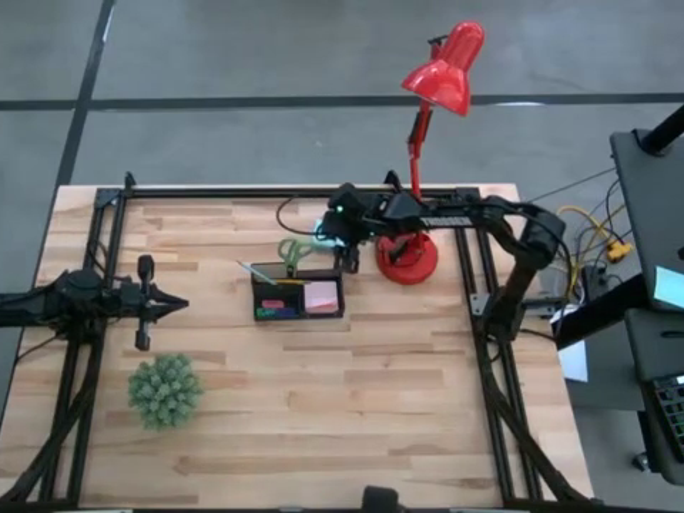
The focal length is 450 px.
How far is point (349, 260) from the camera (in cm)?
99.7
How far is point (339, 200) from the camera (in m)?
0.888
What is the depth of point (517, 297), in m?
0.840
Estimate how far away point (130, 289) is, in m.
0.827
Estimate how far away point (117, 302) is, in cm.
86.9
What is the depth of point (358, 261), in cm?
100.4
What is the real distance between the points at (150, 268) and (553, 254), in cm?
70.1
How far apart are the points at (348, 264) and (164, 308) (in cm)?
40.0
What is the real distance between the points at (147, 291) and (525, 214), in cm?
70.0
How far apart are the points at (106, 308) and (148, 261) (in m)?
0.120
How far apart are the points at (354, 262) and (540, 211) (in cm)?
38.5
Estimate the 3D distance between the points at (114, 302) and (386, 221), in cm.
53.7
